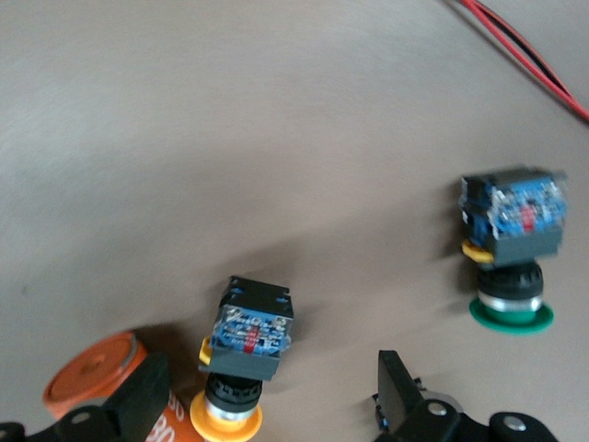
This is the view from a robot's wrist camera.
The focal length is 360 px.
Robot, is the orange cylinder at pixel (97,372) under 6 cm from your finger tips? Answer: no
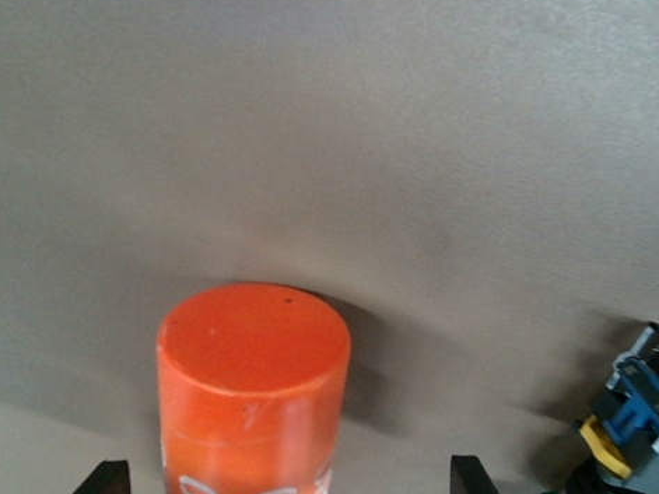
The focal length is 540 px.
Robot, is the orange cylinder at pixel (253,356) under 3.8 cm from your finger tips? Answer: no
